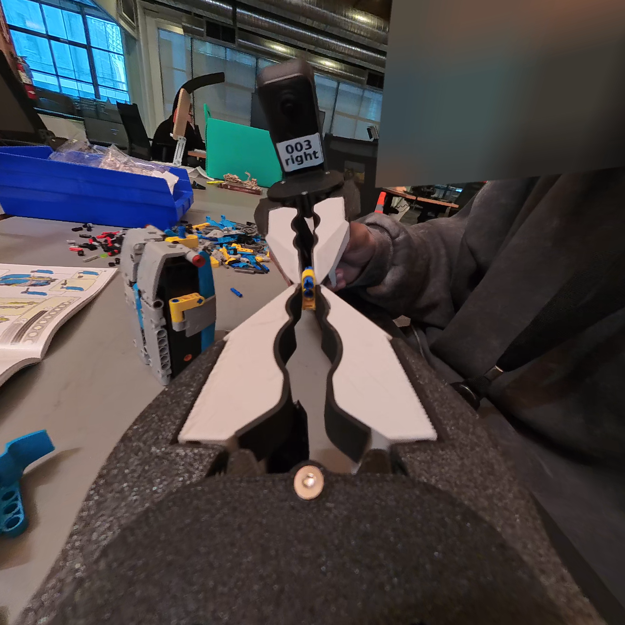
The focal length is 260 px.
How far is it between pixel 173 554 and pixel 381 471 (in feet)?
0.132

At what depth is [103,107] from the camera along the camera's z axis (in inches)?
190.59

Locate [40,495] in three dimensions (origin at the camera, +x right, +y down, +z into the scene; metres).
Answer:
(-0.147, 0.099, 0.142)

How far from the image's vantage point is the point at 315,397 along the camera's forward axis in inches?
9.19

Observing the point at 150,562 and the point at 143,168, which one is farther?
the point at 143,168

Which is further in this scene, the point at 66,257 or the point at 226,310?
the point at 66,257

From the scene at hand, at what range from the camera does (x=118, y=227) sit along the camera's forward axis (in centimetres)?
50.8

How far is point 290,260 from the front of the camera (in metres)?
0.173

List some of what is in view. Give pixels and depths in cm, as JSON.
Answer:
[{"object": "grey table", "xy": [101, 389], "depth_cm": 20.4}, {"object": "blue bin", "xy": [91, 189], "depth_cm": 46.9}, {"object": "open instruction booklet", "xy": [37, 304], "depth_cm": 25.9}]

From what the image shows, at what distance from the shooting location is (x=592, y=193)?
0.688 ft

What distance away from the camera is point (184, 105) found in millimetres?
1375

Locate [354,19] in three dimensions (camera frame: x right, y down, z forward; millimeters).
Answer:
(656, -4562, 4081)

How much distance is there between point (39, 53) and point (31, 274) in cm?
751.8

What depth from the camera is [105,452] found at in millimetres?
166

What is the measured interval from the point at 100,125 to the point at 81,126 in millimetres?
875

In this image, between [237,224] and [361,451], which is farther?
[237,224]

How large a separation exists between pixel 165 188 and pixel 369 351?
1.805 feet

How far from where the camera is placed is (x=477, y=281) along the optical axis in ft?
1.112
